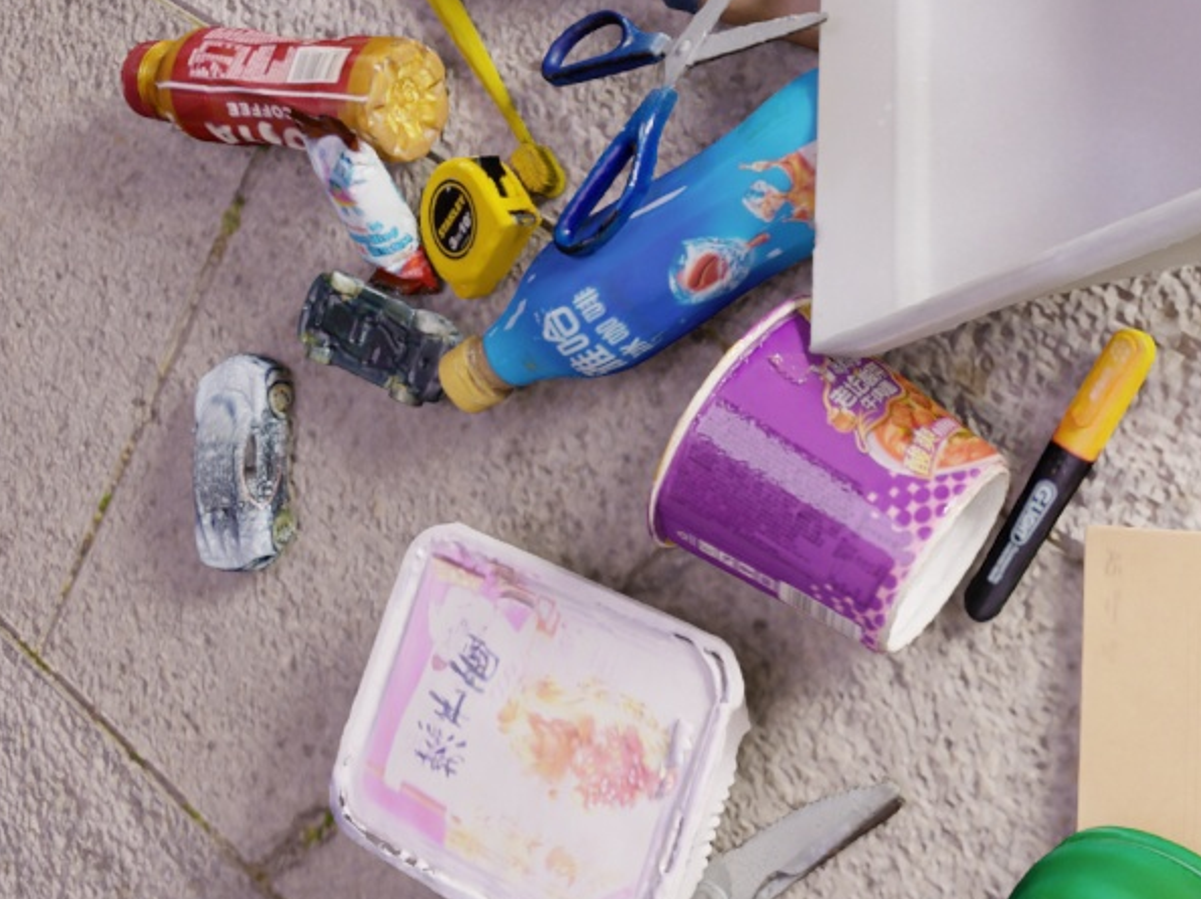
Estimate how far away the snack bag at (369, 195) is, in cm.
83.2
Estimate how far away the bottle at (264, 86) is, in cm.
88.4
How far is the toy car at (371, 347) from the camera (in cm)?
84.5
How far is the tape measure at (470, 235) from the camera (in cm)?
82.5
